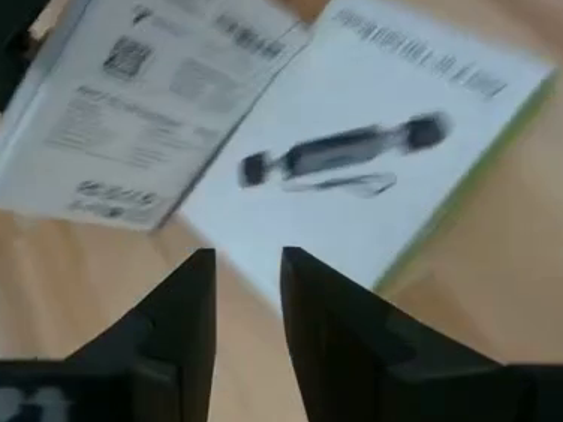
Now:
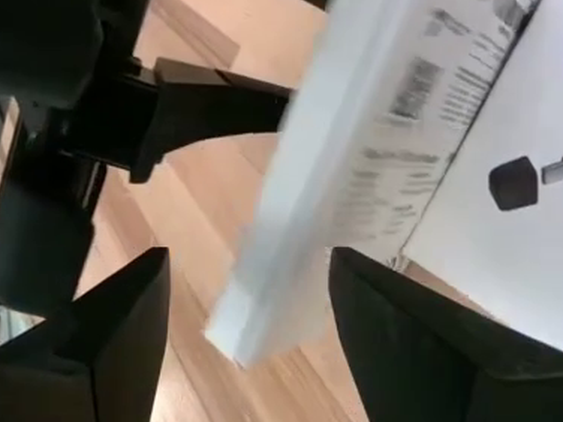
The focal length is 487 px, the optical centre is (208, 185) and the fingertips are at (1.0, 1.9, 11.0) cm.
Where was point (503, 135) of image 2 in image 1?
[261, 132]
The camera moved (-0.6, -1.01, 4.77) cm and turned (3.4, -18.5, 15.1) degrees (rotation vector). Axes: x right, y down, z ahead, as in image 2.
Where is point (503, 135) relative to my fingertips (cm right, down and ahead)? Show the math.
Match in image 1: (261, 132)
Lens distortion: small
Without the rotation = (261, 132) rotated by (-3.4, 18.5, -15.1) degrees = (415, 123)
Disparity in x = 415 − 503 = -88 px
Pixels from centre = 415 − 208 = 207 px
Depth = (focal length × move right − pixels from centre × move ahead) / disparity = (487 × (-0.6) − 207 × 4.77) / (-88) = (-292.2 − 987.39) / (-88) = -1279.59 / (-88) = 14.5 cm
Right of the camera = (x − centre x) × depth / focal length = (503 − 208) × 14.5 / 487 = 8.8 cm
Down from the camera = (y − centre y) × depth / focal length = (135 − 185) × 14.5 / 487 = -1.5 cm
Offset = (right, down, depth) − fingertips = (8.8, -1.5, 14.5) − (1.0, 1.9, 11.0) = (7.8, -3.4, 3.5) cm
If I closed now, would that point be between the fingertips? no
